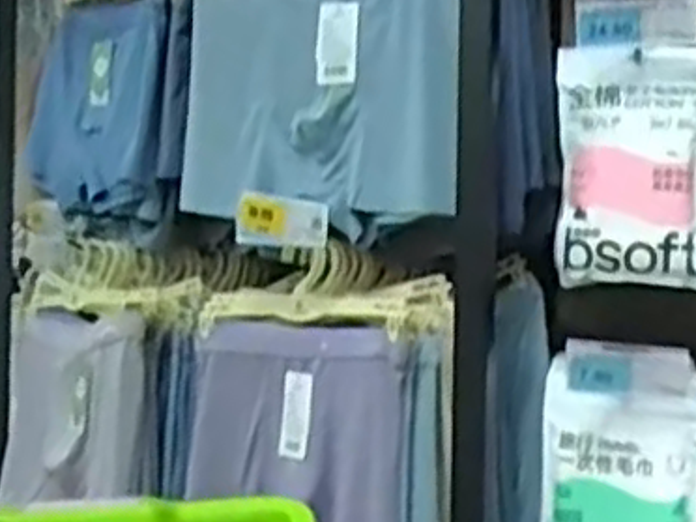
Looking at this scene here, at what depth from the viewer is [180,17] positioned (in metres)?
1.349

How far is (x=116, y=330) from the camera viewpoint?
1.337 m

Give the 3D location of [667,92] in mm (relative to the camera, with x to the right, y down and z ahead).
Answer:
(289, -153, 993)

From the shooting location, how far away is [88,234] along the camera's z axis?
146.2 cm

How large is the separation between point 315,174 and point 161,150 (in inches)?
11.39

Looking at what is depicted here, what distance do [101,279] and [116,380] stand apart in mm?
190

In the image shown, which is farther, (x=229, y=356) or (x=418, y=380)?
(x=229, y=356)

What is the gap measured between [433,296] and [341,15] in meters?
0.307

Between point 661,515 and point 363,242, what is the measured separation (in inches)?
14.86

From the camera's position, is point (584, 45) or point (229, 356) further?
point (229, 356)

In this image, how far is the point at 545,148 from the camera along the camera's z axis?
1172mm

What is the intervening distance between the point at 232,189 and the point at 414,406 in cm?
31.8

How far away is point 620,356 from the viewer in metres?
0.939

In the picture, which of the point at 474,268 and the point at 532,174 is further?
the point at 532,174

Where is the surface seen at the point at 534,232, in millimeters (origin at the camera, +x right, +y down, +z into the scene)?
(197, -30, 1173)

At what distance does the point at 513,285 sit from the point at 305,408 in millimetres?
257

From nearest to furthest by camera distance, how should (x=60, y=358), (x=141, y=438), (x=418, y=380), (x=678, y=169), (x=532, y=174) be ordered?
1. (x=678, y=169)
2. (x=418, y=380)
3. (x=532, y=174)
4. (x=141, y=438)
5. (x=60, y=358)

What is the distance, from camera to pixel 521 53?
1165mm

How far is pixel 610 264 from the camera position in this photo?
979mm

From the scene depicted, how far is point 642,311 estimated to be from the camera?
4.178ft

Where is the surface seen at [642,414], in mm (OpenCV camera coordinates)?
(264, 138, 990)

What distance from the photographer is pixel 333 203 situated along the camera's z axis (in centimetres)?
110.7

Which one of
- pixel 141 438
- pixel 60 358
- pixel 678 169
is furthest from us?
pixel 60 358
